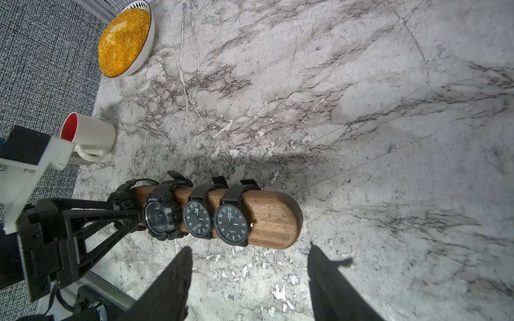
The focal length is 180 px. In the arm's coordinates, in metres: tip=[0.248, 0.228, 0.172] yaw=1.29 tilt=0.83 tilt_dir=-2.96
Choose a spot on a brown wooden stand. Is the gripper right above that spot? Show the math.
Brown wooden stand: pixel (273, 210)
Spot straight below the gripper: (289, 237)
Gap right in the image ≈ -0.014 m
Gap up in the image ≈ 0.022 m
Image right, in the arm's axes = (cos(yaw), sin(yaw)) = (cos(1.29), sin(1.29)) = (0.277, 0.961)
Image up, in the arm's axes = (-sin(yaw), cos(yaw)) = (-0.961, 0.277)
Move = gap right · image right + gap up · image up = -0.014 · (0.277, 0.961) + 0.022 · (-0.961, 0.277) = (-0.025, -0.007) m
Target = tip + move = (0.248, 0.228) + (-0.025, -0.007) = (0.223, 0.221) m
Length of the move = √((-0.025)² + (-0.007)²) = 0.026 m
Lined up (within 0.02 m)? 0.026 ≥ 0.02, so no
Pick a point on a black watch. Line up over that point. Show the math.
Black watch: pixel (197, 214)
Spot straight below the gripper: (289, 237)
Gap right in the image ≈ -0.103 m
Gap up in the image ≈ 0.016 m
Image right, in the arm's axes = (cos(yaw), sin(yaw)) = (cos(1.29), sin(1.29)) = (0.277, 0.961)
Image up, in the arm's axes = (-sin(yaw), cos(yaw)) = (-0.961, 0.277)
Move = gap right · image right + gap up · image up = -0.103 · (0.277, 0.961) + 0.016 · (-0.961, 0.277) = (-0.044, -0.095) m
Target = tip + move = (0.248, 0.228) + (-0.044, -0.095) = (0.204, 0.133) m
Length of the move = √((-0.044)² + (-0.095)²) = 0.105 m
Lined up to begin with (within 0.02 m)? 0.105 ≥ 0.02, so no
